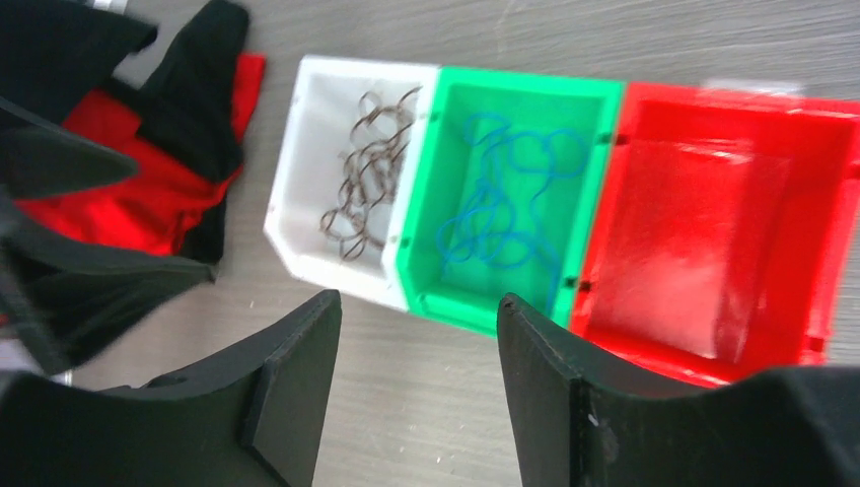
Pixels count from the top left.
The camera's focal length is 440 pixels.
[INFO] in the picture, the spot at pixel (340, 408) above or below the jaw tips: Below.
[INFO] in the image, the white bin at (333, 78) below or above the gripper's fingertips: Above.
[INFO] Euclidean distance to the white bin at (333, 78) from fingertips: 26 cm.
